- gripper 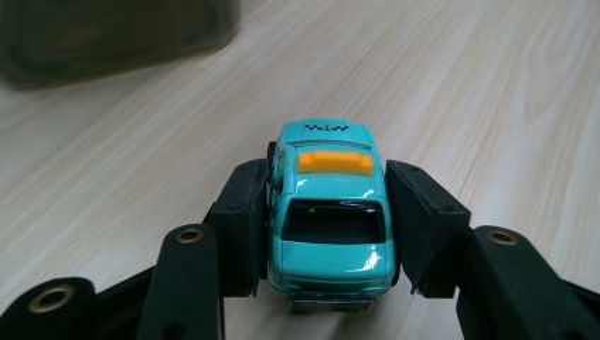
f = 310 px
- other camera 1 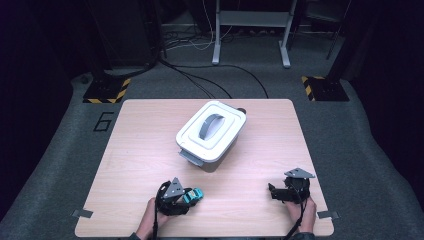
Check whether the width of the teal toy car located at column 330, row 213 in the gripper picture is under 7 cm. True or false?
True
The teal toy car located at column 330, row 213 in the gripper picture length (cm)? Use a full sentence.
Lengthwise, the teal toy car located at column 330, row 213 in the gripper picture comes in at around 5.2 cm.
